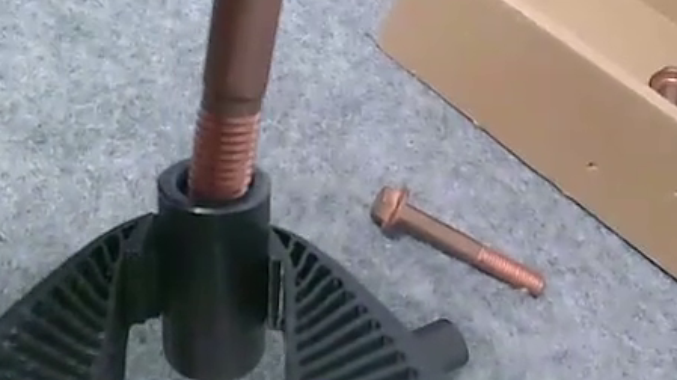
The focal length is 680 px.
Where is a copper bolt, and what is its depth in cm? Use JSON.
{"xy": [392, 211], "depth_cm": 27.6}
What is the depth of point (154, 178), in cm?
28.1
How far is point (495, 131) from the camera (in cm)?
33.1
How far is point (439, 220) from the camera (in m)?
0.28
